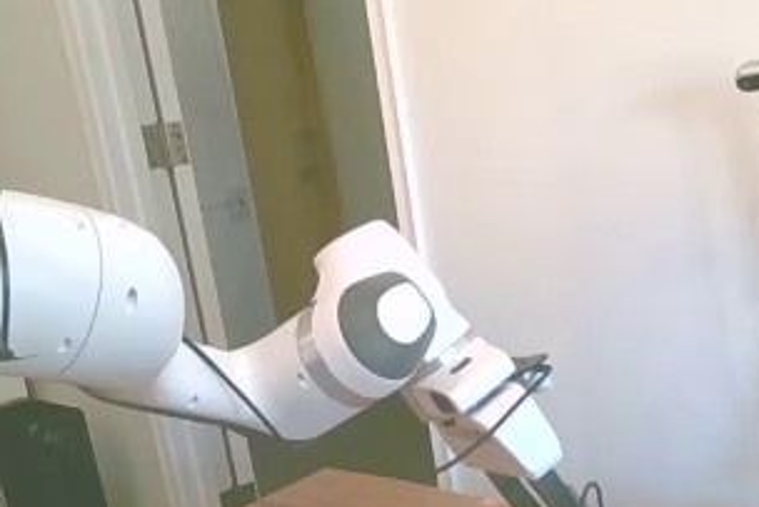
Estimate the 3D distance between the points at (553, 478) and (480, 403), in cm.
9.9
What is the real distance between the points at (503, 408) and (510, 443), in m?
0.03
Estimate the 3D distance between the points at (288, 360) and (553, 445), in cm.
22.6
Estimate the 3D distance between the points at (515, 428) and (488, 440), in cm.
5.1
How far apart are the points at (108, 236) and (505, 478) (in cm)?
47.7
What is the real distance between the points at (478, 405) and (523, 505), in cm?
17.6
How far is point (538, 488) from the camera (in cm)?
84.3
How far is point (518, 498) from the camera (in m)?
0.94
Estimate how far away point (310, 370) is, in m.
0.76
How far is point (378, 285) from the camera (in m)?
0.77
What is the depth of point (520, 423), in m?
0.80
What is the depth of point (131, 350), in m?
0.59
